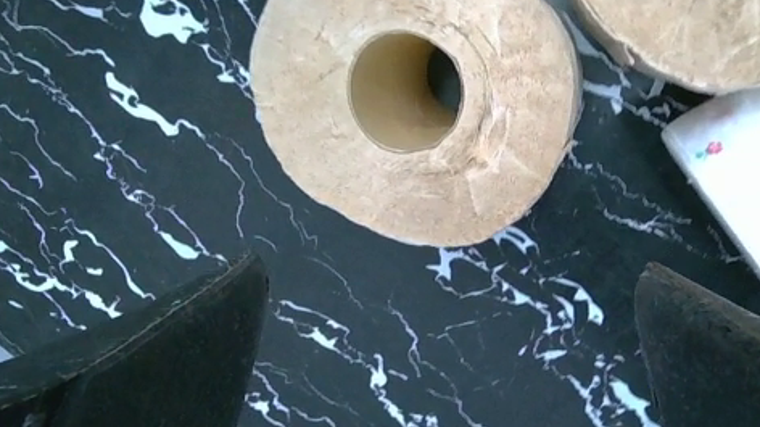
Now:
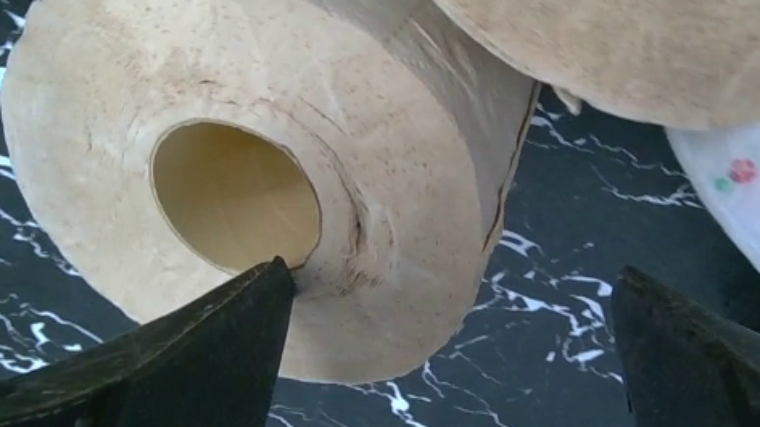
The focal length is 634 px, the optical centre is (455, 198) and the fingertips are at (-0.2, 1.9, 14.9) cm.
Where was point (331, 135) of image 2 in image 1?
[488, 54]
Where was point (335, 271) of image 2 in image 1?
[456, 154]
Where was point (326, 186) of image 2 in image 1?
[473, 88]
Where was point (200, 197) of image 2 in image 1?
[378, 87]
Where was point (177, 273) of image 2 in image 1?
[339, 140]
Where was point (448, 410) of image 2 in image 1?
[420, 391]
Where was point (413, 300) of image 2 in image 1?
[504, 182]
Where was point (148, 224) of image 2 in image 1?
[334, 100]
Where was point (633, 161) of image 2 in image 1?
[623, 190]
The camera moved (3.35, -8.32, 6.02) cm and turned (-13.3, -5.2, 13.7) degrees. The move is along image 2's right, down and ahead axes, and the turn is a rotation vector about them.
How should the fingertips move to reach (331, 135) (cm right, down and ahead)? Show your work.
Match in image 1: (488, 54)
Lens distortion: small
With the camera's turn undone = (488, 54) rotated by (13.3, 5.2, -13.7) degrees = (494, -124)
Disparity in y = -124 - 135 = -259 px
Pixels from centre = -124 - 198 = -322 px
Depth = (focal length × move down - pixels from centre × move ahead) / disparity = (634 × (-8.32) - (-322) × 6.02) / (-259) = (-5274.88 - (-1938.44)) / (-259) = -3336.44 / (-259) = 12.9 cm
Right of the camera = (x - centre x) × depth / focal length = (331 - 455) × 12.9 / 634 = -2.5 cm
Down from the camera = (y - centre y) × depth / focal length = (135 - 198) × 12.9 / 634 = -1.3 cm
From the fingertips = (right, down, depth) - fingertips = (-2.5, -1.3, 12.9) - (-0.2, 1.9, 14.9) = (-2.3, -3.2, -2.0) cm
If I closed now, would that point be between the fingertips? no
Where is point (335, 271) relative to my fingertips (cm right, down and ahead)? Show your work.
Match in image 1: (456, 154)
Lens distortion: small
With the camera's turn undone = (456, 154) rotated by (13.3, 5.2, -13.7) degrees = (486, -4)
Disparity in y = -4 - 271 = -275 px
Pixels from centre = -4 - 198 = -202 px
Depth = (focal length × move down - pixels from centre × move ahead) / disparity = (634 × (-8.32) - (-202) × 6.02) / (-275) = (-5274.88 - (-1216.04)) / (-275) = -4058.84 / (-275) = 14.8 cm
Right of the camera = (x - centre x) × depth / focal length = (335 - 455) × 14.8 / 634 = -2.8 cm
Down from the camera = (y - centre y) × depth / focal length = (271 - 198) × 14.8 / 634 = 1.7 cm
From the fingertips = (right, down, depth) - fingertips = (-2.8, 1.7, 14.8) - (-0.2, 1.9, 14.9) = (-2.6, -0.2, -0.1) cm
If I closed now, would that point be between the fingertips? maybe
